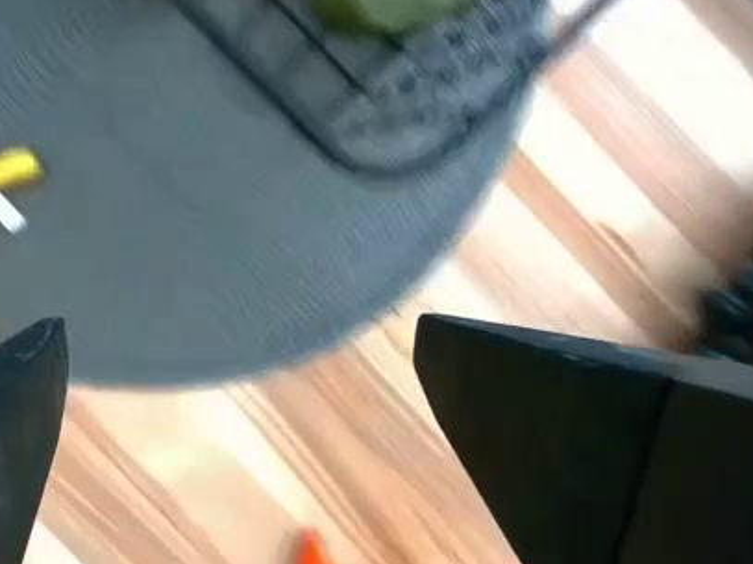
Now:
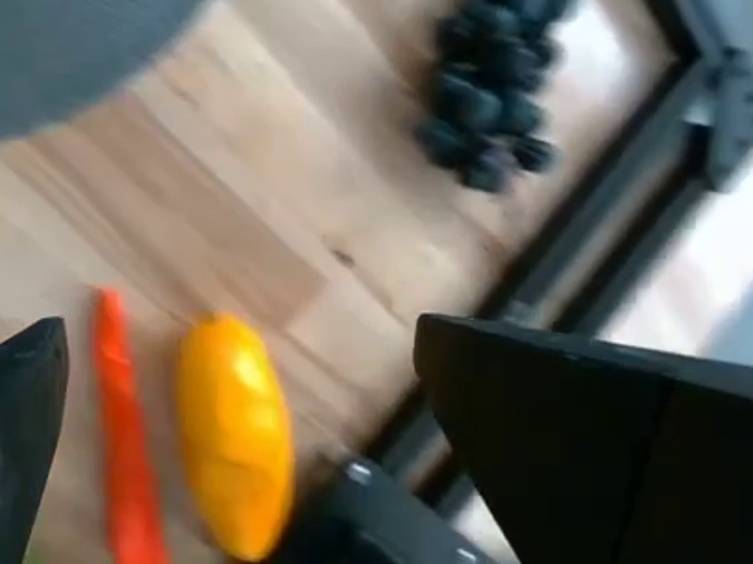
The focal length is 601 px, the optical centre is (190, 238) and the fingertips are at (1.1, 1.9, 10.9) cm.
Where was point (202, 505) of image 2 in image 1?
out of view
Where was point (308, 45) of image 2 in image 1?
[542, 308]
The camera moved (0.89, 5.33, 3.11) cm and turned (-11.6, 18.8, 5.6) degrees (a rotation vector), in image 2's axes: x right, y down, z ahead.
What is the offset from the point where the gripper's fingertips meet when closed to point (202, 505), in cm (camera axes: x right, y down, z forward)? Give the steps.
In image 1: out of view, so can't triangulate
Depth by eye ≈ 27.2 cm
Right of the camera = (x - centre x) × depth / focal length = (202 - 190) × 27.2 / 601 = 0.5 cm
Down from the camera = (y - centre y) × depth / focal length = (505 - 238) × 27.2 / 601 = 12.1 cm
From the fingertips = (right, down, depth) - fingertips = (0.5, 12.1, 27.2) - (1.1, 1.9, 10.9) = (-0.6, 10.2, 16.3) cm
Between the fingers? no
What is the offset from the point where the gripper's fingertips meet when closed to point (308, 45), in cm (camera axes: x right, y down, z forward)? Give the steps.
In image 1: (542, 308)
Lens distortion: small
With the camera's turn undone = (542, 308) rotated by (11.6, -18.8, -5.6) degrees = (312, 162)
Disparity in y = 162 - 45 = 117 px
Pixels from centre = 162 - 238 = -76 px
Depth = (focal length × move down - pixels from centre × move ahead) / disparity = (601 × 5.33 - (-76) × 3.11) / 117 = (3203.33 - (-236.36)) / 117 = 3439.69 / 117 = 29.4 cm
Right of the camera = (x - centre x) × depth / focal length = (308 - 190) × 29.4 / 601 = 5.8 cm
Down from the camera = (y - centre y) × depth / focal length = (45 - 238) × 29.4 / 601 = -9.4 cm
From the fingertips = (right, down, depth) - fingertips = (5.8, -9.4, 29.4) - (1.1, 1.9, 10.9) = (4.7, -11.3, 18.5) cm
Between the fingers? no
